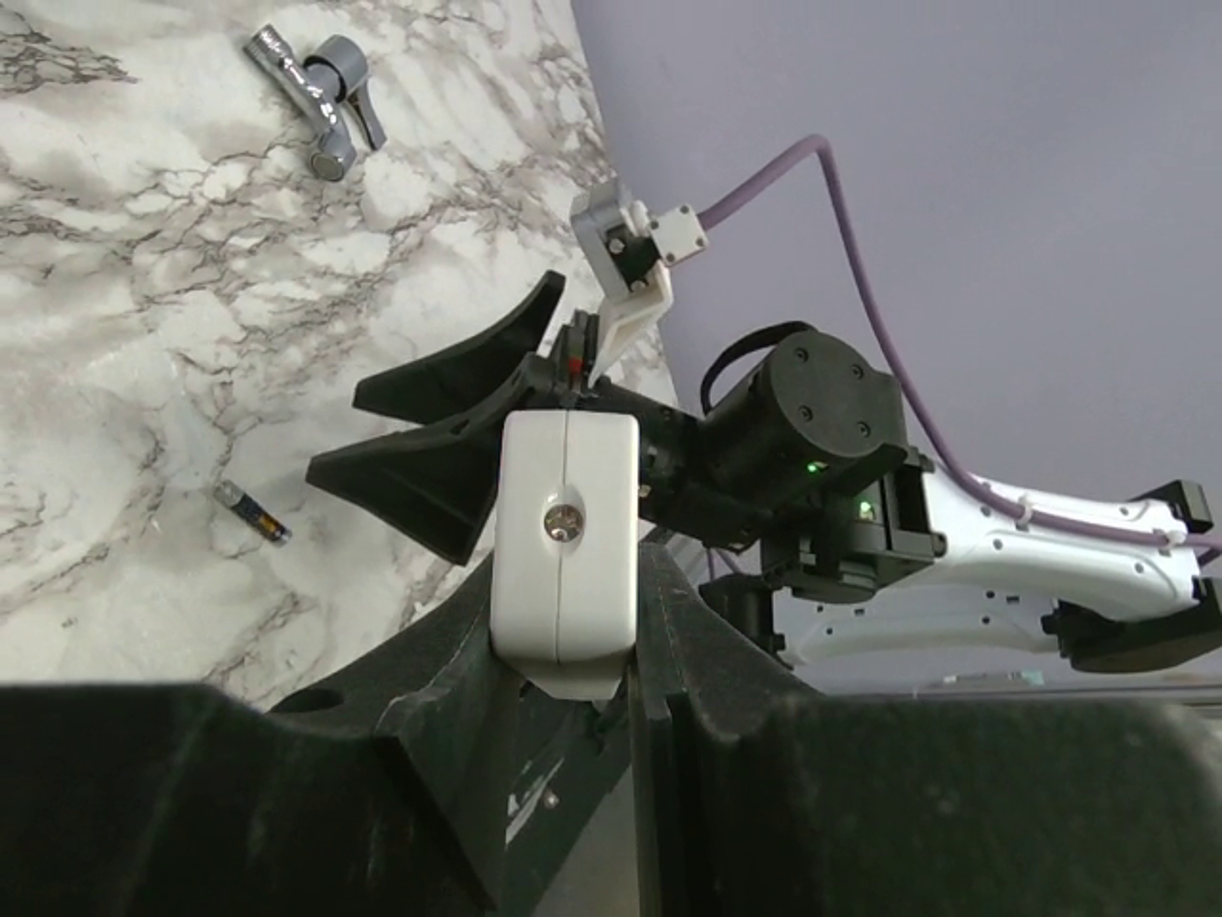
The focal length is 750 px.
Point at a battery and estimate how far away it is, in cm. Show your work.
Location: (231, 495)
Edges: (219, 486), (287, 540)
Span in pixels = √((287 - 219)² + (540 - 486)²) = 87 px
Physical span ≈ 4.3 cm
Distance from the camera = focal length × physical span / span in pixels = 750 × 4.3 / 87 = 37.1 cm
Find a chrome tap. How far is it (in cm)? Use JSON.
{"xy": [333, 77], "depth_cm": 43.5}
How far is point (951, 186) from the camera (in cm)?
73.1
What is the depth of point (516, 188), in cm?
64.2
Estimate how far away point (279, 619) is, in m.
0.371
